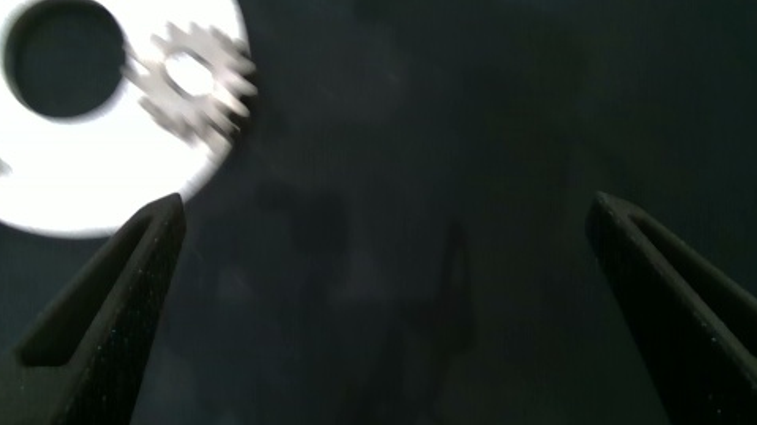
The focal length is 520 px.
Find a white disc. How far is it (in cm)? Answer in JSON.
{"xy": [95, 163], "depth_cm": 20.5}
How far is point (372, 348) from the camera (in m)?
0.226
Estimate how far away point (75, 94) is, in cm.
20.9
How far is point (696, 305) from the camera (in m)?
0.086
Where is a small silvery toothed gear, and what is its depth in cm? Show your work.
Position in the image: (193, 106)
Edges: (145, 109), (245, 54)
Span in the image = √((245 − 145)² + (109 − 54)²) = 114 px
Physical span ≈ 4.1 cm
Depth = focal length × physical span / span in the image = 520 × 4.1 / 114 = 18.7 cm
